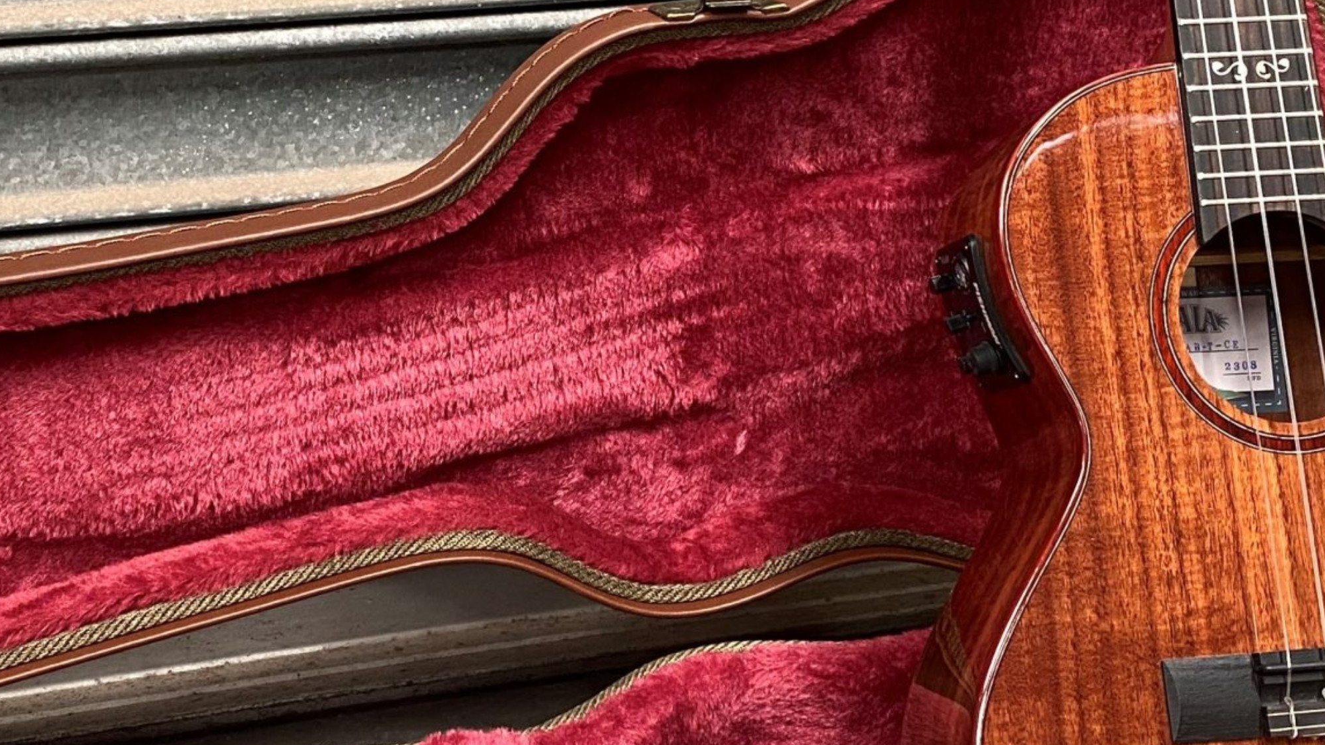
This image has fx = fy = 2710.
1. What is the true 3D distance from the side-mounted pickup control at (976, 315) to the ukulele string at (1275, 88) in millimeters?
About 119 millimetres.
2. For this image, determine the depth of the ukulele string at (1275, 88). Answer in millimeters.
Somewhere near 864 millimetres.
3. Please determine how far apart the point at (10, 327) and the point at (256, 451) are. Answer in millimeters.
Roughly 95 millimetres in a straight line.
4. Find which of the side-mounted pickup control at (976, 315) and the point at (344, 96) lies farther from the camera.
The point at (344, 96), by depth.
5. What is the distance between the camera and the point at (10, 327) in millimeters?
The camera is 903 millimetres from the point at (10, 327).
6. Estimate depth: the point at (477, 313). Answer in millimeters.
The depth is 949 millimetres.
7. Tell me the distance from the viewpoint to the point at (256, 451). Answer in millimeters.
Estimated at 935 millimetres.
